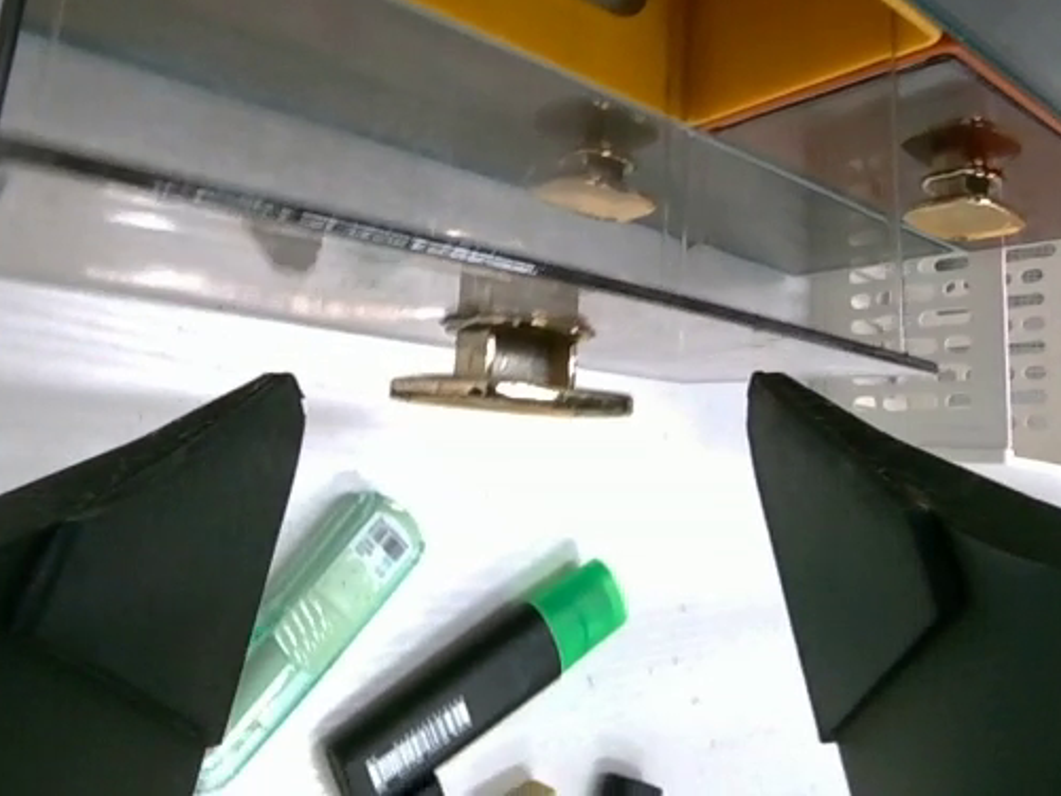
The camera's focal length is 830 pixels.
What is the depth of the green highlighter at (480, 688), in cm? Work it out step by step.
Real size ≈ 2.7 cm
Endpoints: (449, 647), (503, 718)
Size in the image = √((503 - 449)² + (718 - 647)²) = 89 px
Distance from the camera = focal length · real size / size in the image = 830 · 2.7 / 89 = 25.2 cm
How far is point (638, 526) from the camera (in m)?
0.313
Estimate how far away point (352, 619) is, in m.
0.225
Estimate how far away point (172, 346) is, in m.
0.215
